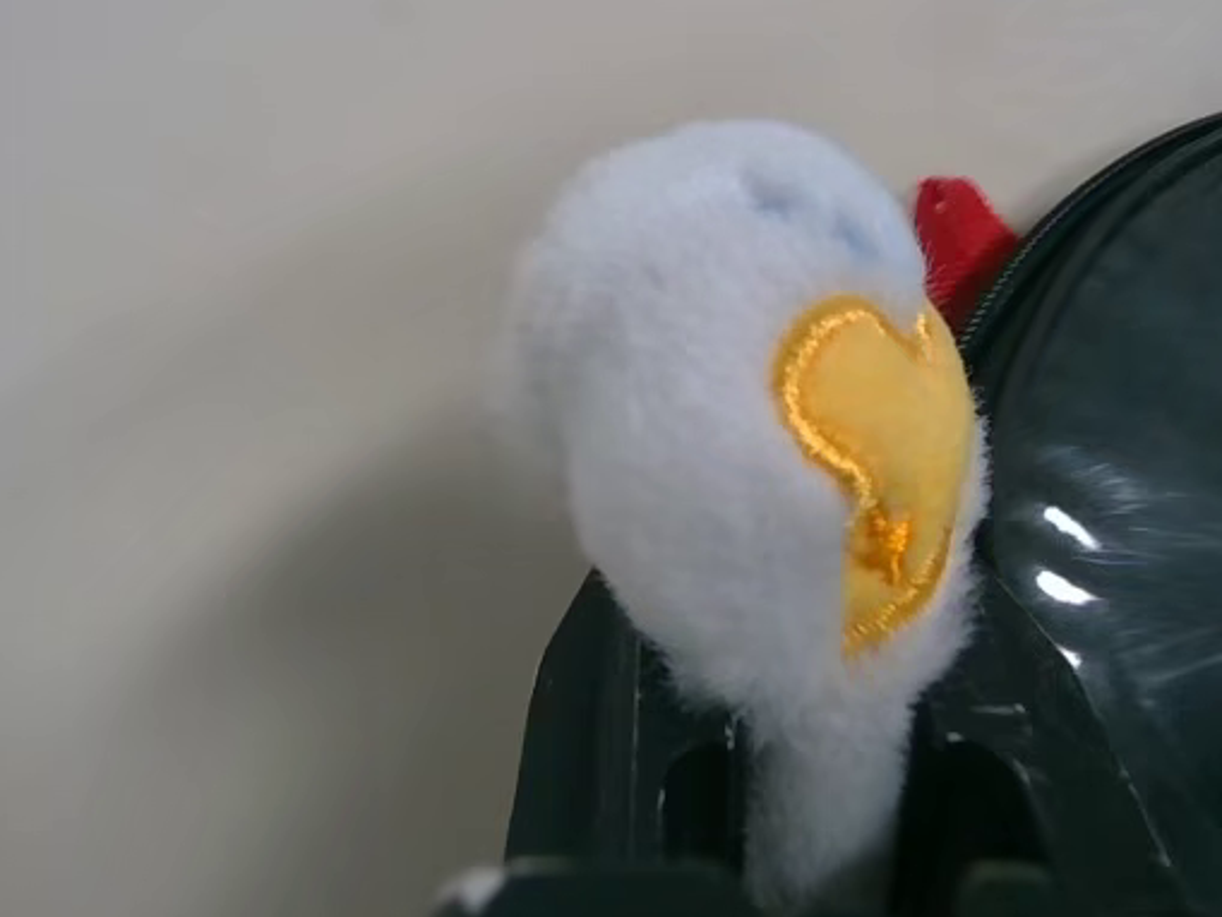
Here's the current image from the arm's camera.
longest extent of the white plush charm (m) = 0.049
the white plush charm breadth (m) = 0.030
